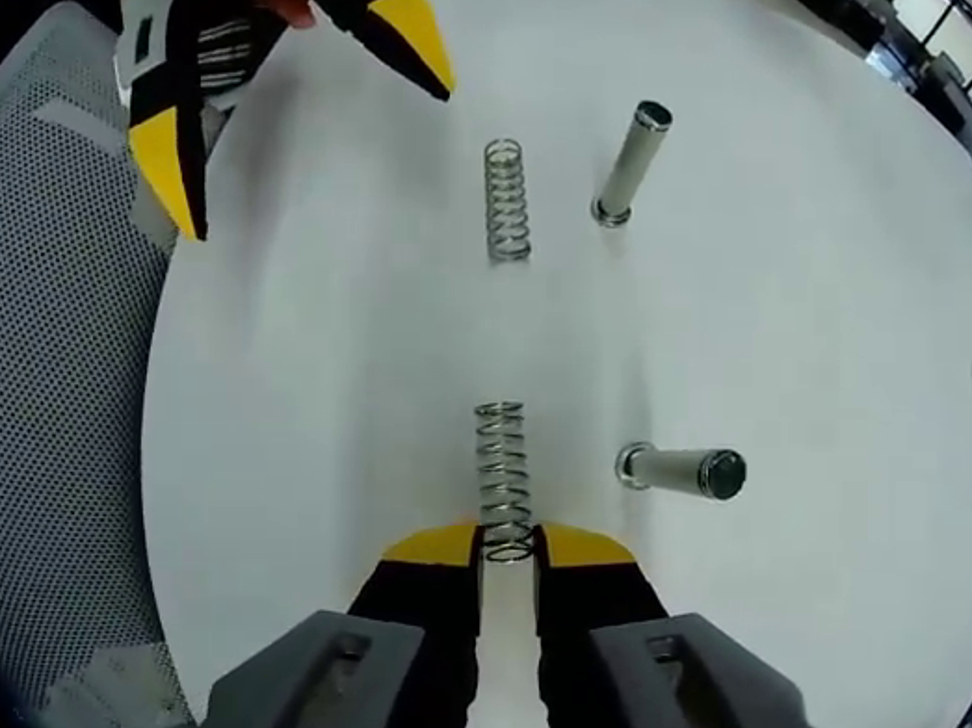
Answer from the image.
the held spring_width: 1.6 cm.
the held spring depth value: 12.7 cm.
